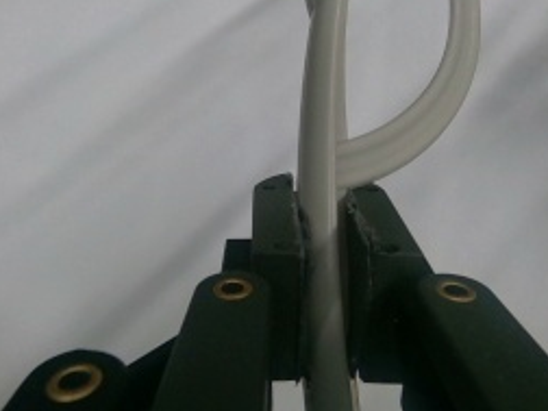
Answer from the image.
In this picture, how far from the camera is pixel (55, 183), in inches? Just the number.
10.1

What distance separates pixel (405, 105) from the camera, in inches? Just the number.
11.8

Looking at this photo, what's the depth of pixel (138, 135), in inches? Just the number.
10.8

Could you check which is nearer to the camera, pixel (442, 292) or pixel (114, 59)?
pixel (442, 292)

